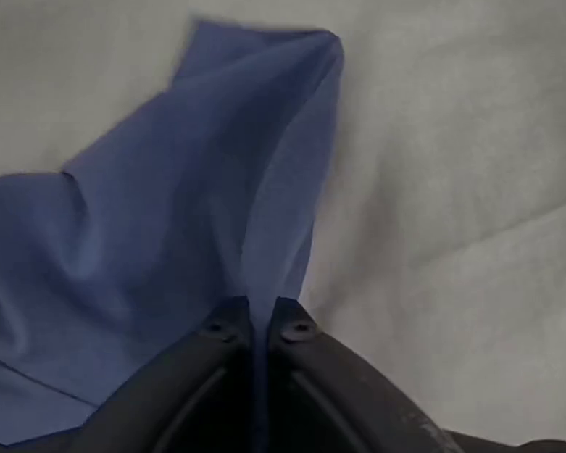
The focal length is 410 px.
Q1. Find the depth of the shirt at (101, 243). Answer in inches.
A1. It's roughly 5.1 inches from the lens.

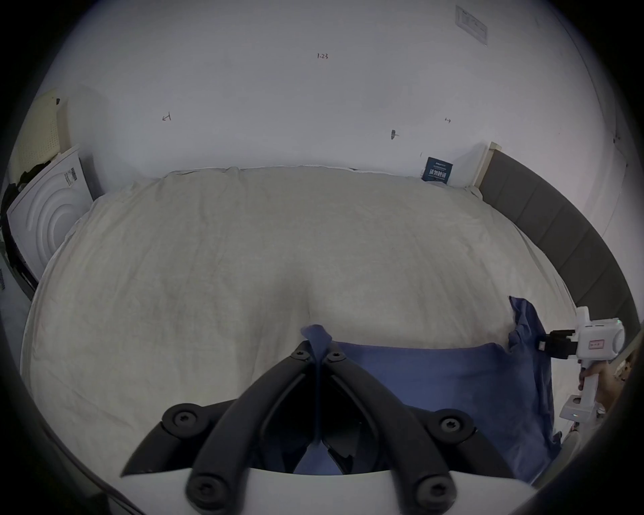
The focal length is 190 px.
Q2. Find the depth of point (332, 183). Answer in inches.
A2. It's roughly 22.8 inches from the lens.

